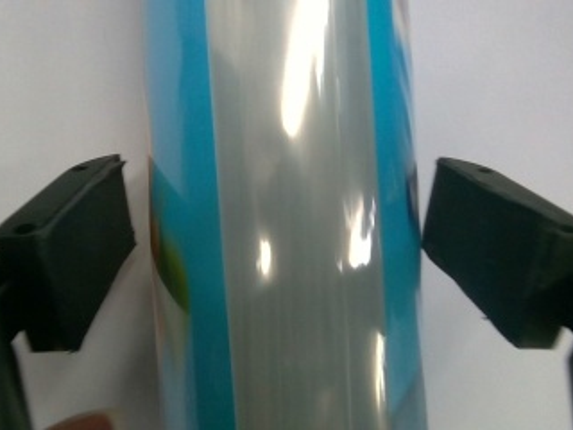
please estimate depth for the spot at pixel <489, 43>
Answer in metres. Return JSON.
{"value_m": 0.149}

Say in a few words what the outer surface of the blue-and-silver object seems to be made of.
Glossy plastic or foil

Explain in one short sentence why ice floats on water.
Ice floats because it is less dense than liquid water.

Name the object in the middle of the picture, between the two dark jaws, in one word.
Tube

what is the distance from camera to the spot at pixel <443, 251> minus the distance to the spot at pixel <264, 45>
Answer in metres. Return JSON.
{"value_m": 0.029}

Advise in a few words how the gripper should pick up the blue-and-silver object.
Squeeze its sides gently

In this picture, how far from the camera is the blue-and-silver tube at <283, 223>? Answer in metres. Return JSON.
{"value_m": 0.071}

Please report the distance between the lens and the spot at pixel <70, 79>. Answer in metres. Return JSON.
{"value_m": 0.100}

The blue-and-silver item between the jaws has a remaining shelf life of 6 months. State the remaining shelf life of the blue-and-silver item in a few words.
6 months

